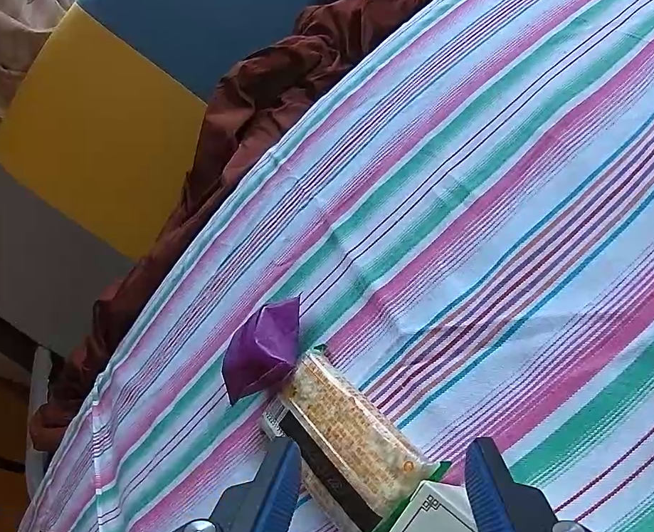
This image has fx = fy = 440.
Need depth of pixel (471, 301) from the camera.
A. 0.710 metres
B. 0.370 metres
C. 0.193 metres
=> C.
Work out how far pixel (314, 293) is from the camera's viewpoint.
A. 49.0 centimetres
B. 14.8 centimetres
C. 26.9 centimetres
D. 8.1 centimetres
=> C.
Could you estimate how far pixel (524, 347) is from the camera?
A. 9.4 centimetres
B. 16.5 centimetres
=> B.
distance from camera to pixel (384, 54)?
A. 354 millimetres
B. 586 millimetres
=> A.
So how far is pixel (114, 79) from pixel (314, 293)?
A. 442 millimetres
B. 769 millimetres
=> B.
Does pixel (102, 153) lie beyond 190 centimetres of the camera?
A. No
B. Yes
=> A.
